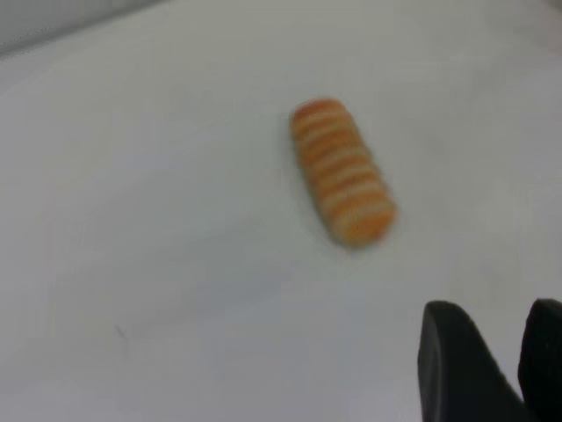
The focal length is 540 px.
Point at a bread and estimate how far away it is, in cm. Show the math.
Location: (356, 206)
Opposite edges: (309, 186), (371, 156)
Size in pixels = √((371 − 309)² + (186 − 156)²) = 69 px
Physical size ≈ 6.0 cm
Distance from the camera = focal length × physical size ÷ size in pixels = 540 × 6.0 ÷ 69 = 47.0 cm
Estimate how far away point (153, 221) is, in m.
0.498
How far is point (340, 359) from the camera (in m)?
0.429
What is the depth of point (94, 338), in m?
0.453
